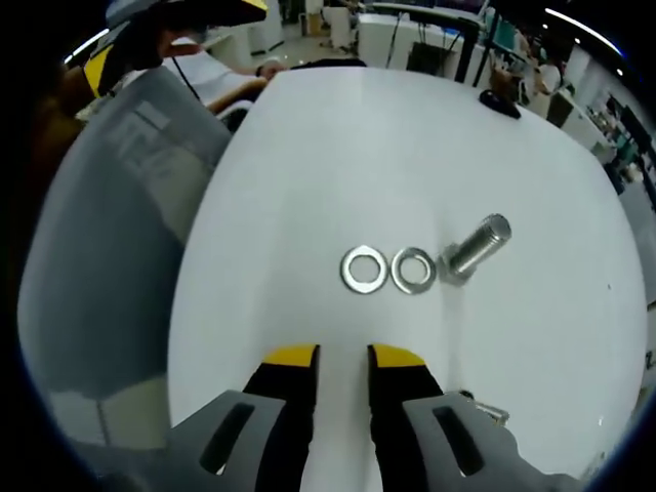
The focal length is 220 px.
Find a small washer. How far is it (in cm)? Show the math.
Position in the image: (363, 287)
Endpoints: (347, 253), (380, 286)
Size in the image = √((380 − 347)² + (286 − 253)²) = 47 px
Physical size ≈ 3.5 cm
Distance from the camera = focal length × physical size ÷ size in the image = 220 × 3.5 ÷ 47 = 16.4 cm
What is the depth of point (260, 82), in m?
0.499
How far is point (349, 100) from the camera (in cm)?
26.3
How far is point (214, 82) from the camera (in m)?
0.504
